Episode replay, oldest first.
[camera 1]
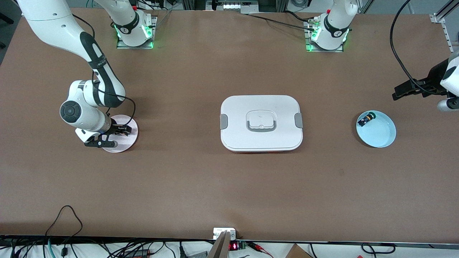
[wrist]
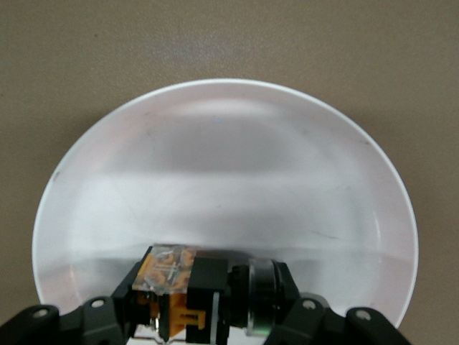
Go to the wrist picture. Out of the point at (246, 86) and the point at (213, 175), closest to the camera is the point at (246, 86).
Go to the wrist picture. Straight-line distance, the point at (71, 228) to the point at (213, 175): eight centimetres.
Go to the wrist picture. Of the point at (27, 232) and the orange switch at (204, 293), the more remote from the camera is the point at (27, 232).
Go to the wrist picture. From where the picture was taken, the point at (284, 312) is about twelve centimetres away.
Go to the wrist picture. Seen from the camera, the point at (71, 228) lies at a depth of fourteen centimetres.
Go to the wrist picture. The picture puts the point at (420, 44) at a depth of thirteen centimetres.
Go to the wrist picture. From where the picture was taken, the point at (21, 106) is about thirteen centimetres away.
